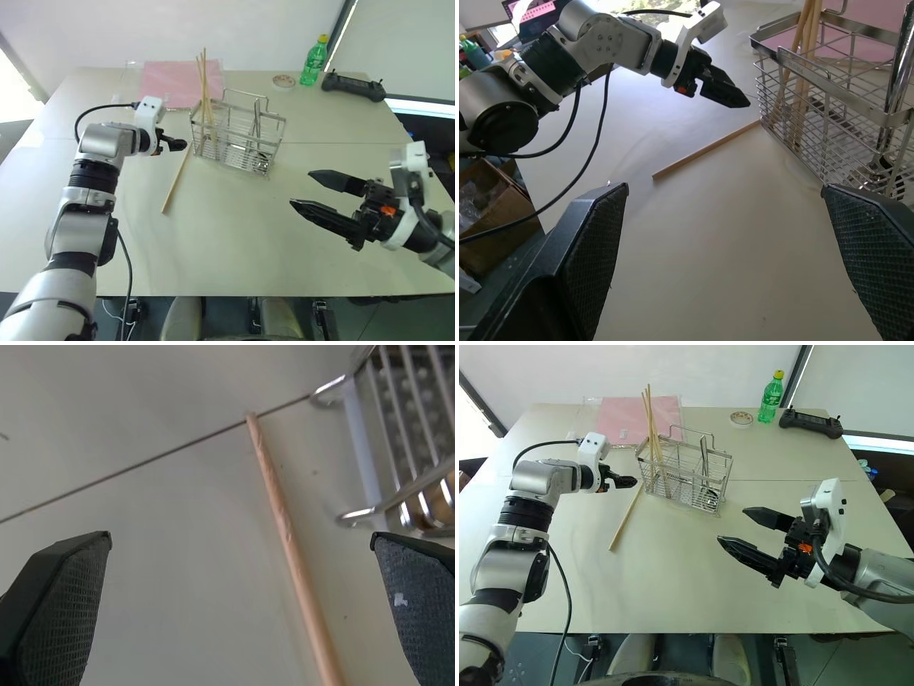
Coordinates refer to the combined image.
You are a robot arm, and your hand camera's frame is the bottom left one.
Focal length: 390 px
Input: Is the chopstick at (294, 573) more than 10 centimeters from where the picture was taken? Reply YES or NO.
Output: YES
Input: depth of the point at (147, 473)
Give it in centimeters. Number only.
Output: 16
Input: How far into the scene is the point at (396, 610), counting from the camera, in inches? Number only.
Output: 4
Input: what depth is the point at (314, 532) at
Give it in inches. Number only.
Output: 6
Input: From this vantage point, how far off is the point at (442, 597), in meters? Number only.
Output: 0.07
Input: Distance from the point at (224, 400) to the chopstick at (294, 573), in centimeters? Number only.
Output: 8
